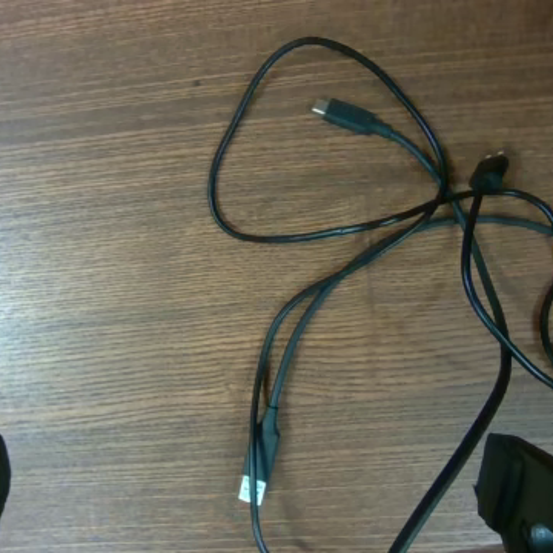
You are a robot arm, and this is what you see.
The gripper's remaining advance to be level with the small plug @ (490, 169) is 7 inches.
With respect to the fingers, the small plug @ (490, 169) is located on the right.
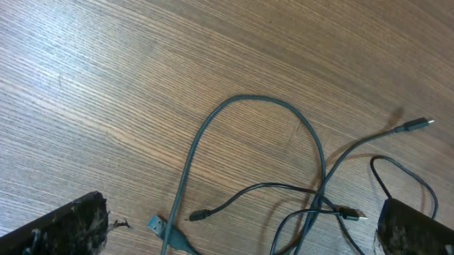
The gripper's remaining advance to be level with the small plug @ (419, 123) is 9 inches.
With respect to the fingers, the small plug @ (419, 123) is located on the right.
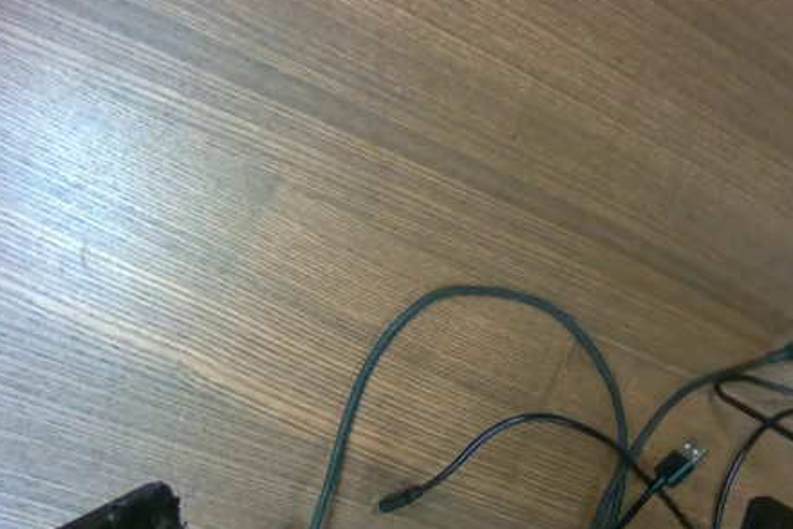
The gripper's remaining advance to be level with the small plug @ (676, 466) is 7 inches.
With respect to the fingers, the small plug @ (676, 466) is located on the right.
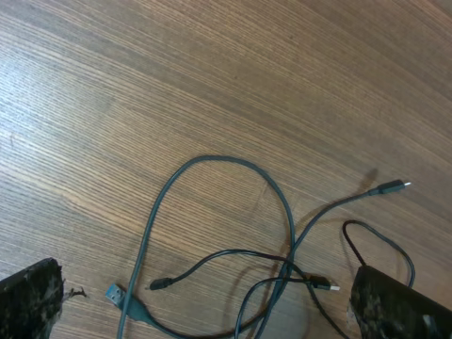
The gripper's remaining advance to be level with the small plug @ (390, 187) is 9 inches.
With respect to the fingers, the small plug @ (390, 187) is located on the right.
